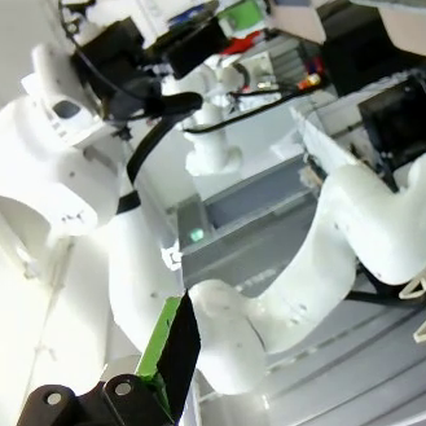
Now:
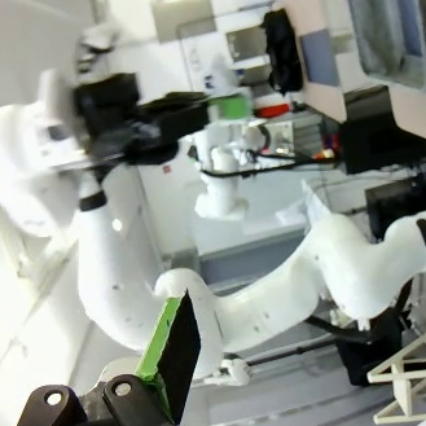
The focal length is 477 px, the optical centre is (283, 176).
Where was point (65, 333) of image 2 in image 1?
[86, 322]
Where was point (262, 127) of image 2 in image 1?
[237, 65]
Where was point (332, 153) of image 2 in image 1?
[317, 78]
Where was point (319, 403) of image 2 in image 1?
[354, 327]
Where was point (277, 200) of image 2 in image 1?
[269, 134]
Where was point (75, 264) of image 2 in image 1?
[81, 246]
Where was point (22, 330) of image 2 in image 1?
[45, 333]
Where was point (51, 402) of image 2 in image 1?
on the gripper
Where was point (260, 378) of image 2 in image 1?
hidden
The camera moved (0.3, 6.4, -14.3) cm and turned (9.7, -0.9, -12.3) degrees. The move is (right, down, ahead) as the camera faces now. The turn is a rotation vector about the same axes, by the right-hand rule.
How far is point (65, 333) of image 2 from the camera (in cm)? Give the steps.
Match in image 1: (86, 322)
Lens distortion: too large to triangulate
Estimated depth ≈ 274.9 cm
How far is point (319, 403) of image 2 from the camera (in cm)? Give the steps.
Match in image 1: (354, 327)
Lens distortion: too large to triangulate
Estimated depth ≈ 369.8 cm
